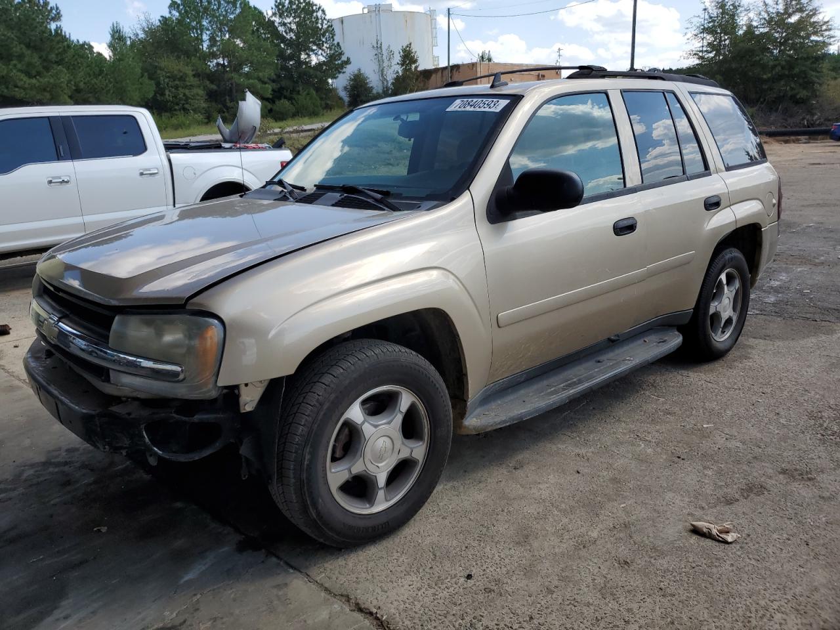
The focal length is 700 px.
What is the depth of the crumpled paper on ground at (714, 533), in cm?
274.8
